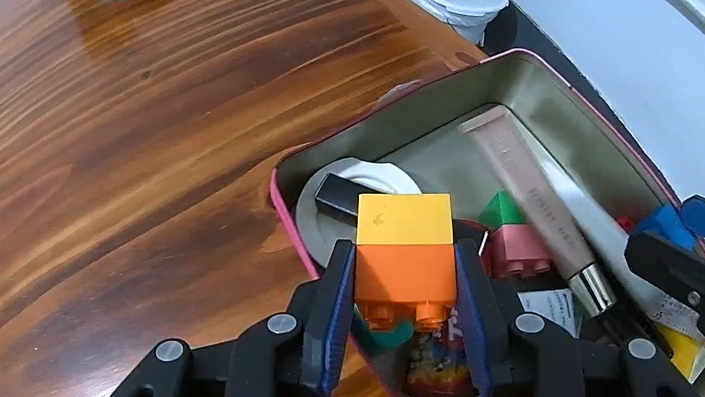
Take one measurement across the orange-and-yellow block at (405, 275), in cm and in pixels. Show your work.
Actual size: about 4.2 cm
Opposite edges: (405, 195), (405, 320)
Apparent size = 320 - 195 = 125 px
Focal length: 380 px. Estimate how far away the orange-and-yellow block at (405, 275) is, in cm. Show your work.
Depth = focal length * actual size / apparent size = 380 * 4.2 / 125 = 12.8 cm
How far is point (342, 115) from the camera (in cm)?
25.2
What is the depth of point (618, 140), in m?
0.20
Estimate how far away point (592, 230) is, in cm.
17.6
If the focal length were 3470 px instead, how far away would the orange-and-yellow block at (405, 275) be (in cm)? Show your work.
Depth = focal length * actual size / apparent size = 3470 * 4.2 / 125 = 116.6 cm
